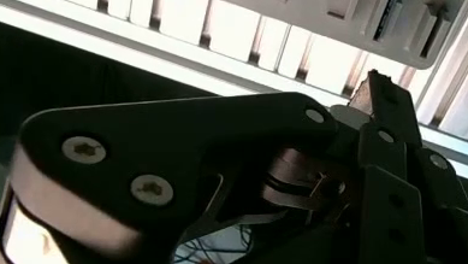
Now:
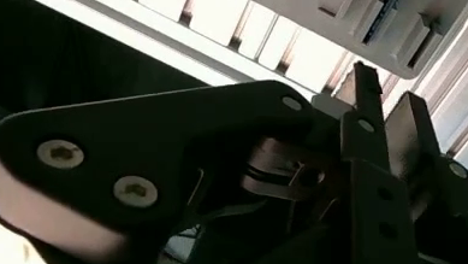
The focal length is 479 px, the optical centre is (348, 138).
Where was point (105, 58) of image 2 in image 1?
[142, 89]
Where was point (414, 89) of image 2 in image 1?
[431, 79]
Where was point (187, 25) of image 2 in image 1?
[207, 47]
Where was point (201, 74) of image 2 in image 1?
[225, 91]
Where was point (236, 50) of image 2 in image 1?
[256, 64]
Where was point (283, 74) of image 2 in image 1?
[303, 80]
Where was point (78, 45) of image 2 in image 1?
[116, 80]
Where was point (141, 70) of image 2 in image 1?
[176, 96]
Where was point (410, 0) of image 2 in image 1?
out of view
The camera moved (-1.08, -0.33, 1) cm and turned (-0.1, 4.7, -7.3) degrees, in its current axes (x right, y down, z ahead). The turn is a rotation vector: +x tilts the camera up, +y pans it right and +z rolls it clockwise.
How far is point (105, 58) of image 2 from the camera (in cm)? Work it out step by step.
Match in image 1: (142, 89)
Lens distortion: small
With the camera's turn undone = (142, 89) rotated by (0.1, -4.7, 7.3) degrees = (102, 57)
Parallax in x = 102 − 105 = -3 px, too small to triangulate
Estimated depth ≈ 127.2 cm
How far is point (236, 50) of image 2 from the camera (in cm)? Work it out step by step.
Match in image 1: (256, 64)
Lens distortion: small
With the camera's turn undone = (256, 64) rotated by (0.1, -4.7, 7.3) degrees = (225, 48)
Parallax in x = 225 − 236 = -11 px
Pixels from centre = 225 − 348 = -123 px
Depth = (focal length × move right − pixels from centre × move ahead) ÷ parallax = (479 × (-1.08) − (-123) × 1) ÷ (-11) = (-517.32 − (-123)) ÷ (-11) = -394.32 ÷ (-11) = 35.8 cm
